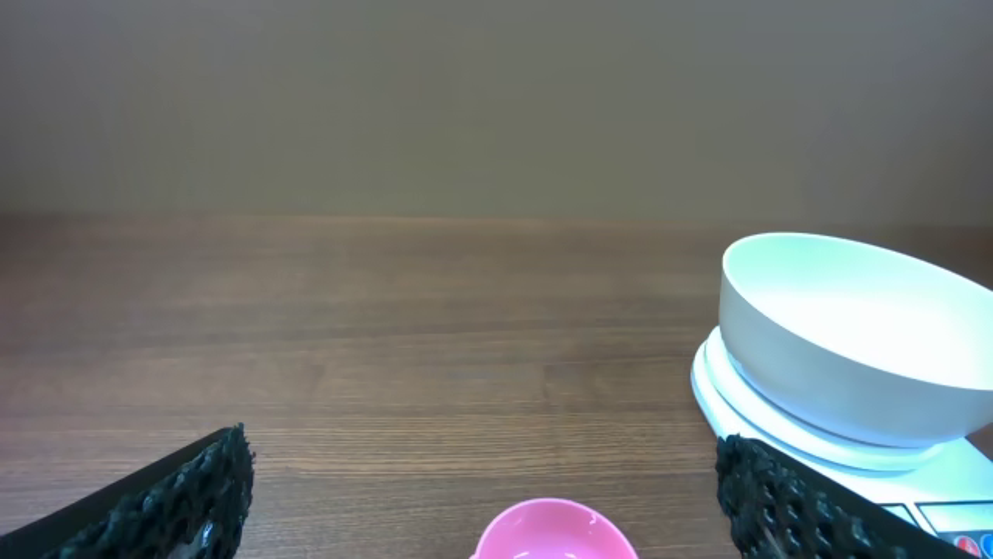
If I push the white scale at <928, 483> from its left side, will it move away from the centre or toward the centre of the photo?

away from the centre

If this photo were printed and then turned round through a half circle, which side would the white scale at <928, 483> be on, right or left?

left

